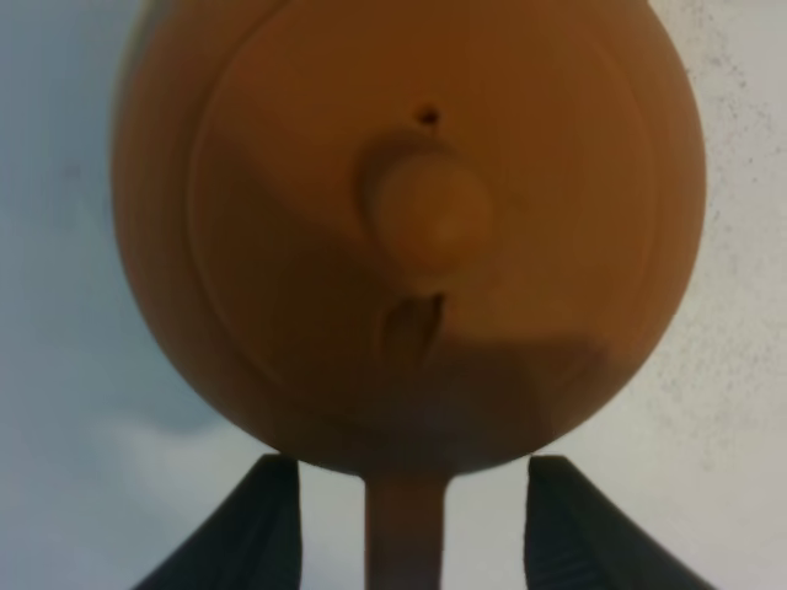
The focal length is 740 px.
Lining up with the teapot at (406, 221) — what's the left/right and up/down move for the gripper (cm)?
=> 0.3 cm left; 5.0 cm up
